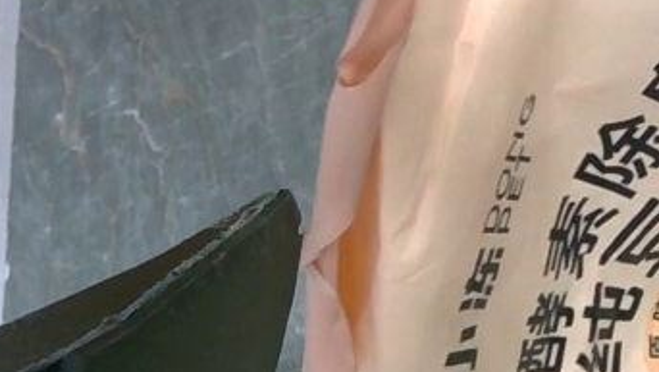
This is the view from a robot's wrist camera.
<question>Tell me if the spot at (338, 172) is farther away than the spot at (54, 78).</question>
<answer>No</answer>
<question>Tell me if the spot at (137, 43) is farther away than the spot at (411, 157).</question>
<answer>Yes</answer>
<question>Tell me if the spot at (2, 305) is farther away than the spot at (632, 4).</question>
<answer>Yes</answer>
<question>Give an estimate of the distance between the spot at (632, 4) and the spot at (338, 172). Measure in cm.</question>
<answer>Somewhere around 7.6 cm.</answer>
